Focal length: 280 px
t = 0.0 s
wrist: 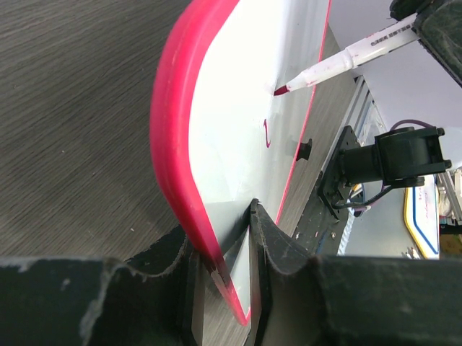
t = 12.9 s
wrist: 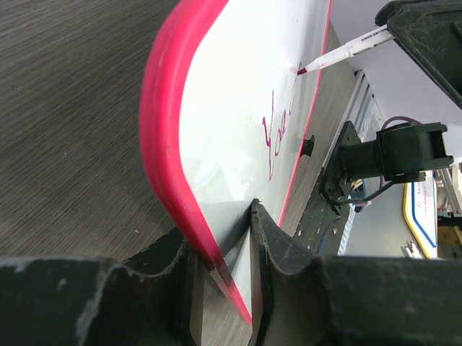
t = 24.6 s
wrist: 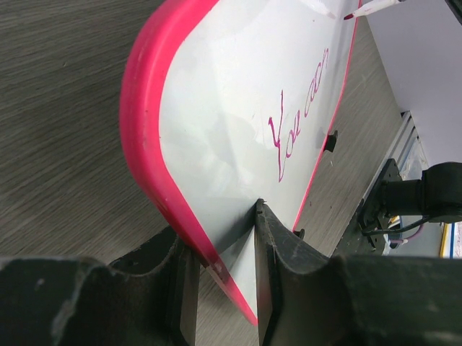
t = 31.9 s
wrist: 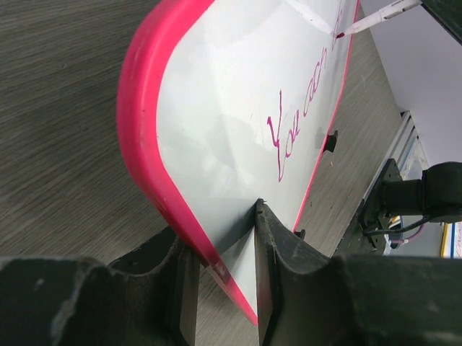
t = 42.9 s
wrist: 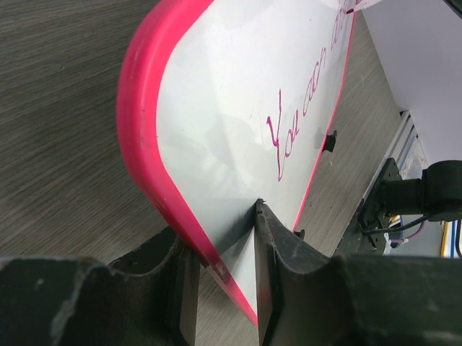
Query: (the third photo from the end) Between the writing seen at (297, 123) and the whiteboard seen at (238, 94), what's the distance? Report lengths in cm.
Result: ~9.9 cm
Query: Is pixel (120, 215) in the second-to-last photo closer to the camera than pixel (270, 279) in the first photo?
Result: no
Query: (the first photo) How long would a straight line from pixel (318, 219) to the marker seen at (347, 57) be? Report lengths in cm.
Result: ~34.9 cm
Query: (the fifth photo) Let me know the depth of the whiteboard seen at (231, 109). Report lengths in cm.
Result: ~10.0 cm
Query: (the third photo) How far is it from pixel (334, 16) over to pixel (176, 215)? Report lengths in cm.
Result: ~21.0 cm
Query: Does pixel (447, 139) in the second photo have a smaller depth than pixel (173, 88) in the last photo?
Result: no
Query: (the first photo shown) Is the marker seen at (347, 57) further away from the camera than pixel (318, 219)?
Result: no
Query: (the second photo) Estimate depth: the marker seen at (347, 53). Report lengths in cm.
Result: ~18.7 cm
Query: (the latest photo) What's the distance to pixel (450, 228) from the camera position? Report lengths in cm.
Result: ~76.5 cm
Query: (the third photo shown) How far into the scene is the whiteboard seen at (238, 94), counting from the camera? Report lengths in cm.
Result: ~9.6 cm
